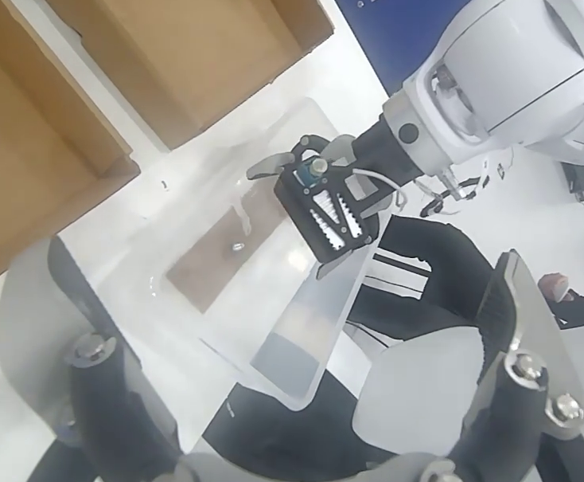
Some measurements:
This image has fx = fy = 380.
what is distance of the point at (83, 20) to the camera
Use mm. 358 mm
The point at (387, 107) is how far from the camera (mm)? 294 mm
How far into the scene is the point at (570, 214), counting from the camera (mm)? 4401 mm
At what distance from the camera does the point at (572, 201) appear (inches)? 180.1 in
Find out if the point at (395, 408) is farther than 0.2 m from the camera yes
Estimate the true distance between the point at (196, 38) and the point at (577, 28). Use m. 0.408 m
